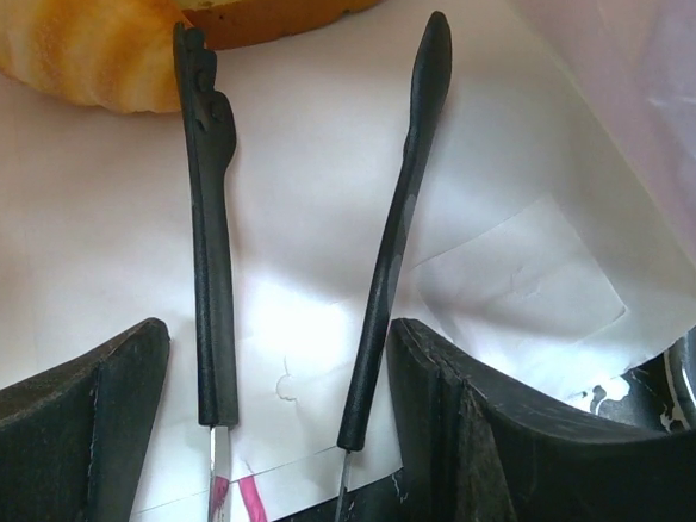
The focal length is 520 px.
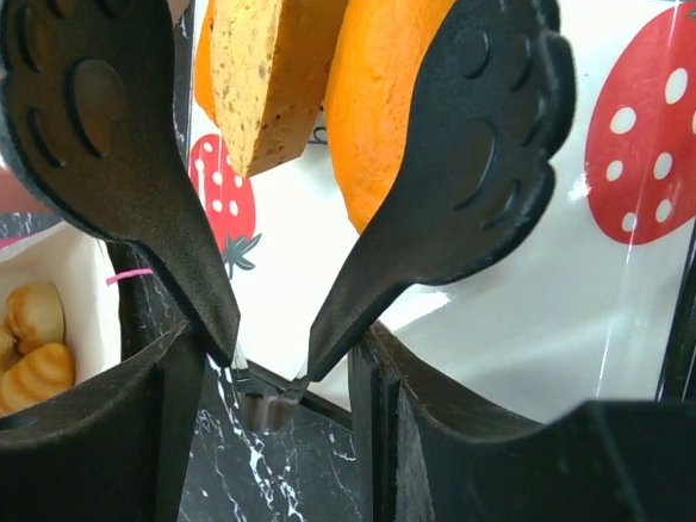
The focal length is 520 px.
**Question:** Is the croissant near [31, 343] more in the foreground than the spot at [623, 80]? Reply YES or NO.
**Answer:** NO.

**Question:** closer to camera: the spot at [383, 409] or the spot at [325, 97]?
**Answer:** spot at [383, 409]

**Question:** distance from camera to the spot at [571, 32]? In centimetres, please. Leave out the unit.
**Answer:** 17.2

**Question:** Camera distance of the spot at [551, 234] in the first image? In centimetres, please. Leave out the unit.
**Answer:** 15.7

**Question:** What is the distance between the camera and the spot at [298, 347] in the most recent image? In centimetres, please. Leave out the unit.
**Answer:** 26.7

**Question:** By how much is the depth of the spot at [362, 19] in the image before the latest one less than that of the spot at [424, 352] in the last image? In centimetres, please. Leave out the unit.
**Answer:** 3.6

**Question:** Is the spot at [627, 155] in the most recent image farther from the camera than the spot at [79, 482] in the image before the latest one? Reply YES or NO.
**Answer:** YES.

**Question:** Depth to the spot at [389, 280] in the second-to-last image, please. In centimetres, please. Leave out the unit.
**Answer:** 15.0

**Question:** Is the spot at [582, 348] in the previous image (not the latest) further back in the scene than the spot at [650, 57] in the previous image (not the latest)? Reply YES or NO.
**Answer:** NO.

